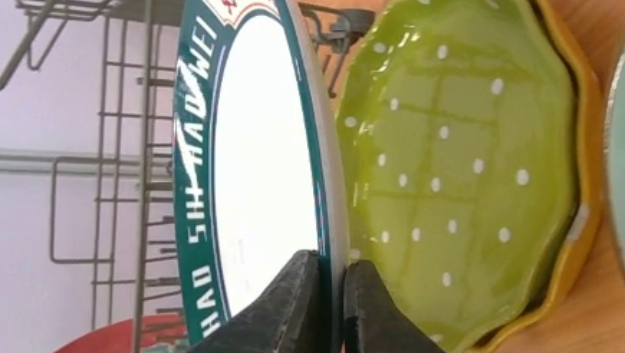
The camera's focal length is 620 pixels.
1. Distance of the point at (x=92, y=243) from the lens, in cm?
100.9 cm
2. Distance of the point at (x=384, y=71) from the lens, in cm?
37.6 cm
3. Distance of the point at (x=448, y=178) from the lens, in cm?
31.8 cm
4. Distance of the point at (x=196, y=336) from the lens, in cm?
28.9 cm
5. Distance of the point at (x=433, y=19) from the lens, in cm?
33.4 cm
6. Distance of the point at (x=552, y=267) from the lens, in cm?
25.2 cm
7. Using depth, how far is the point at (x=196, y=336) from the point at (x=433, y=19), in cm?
20.5 cm
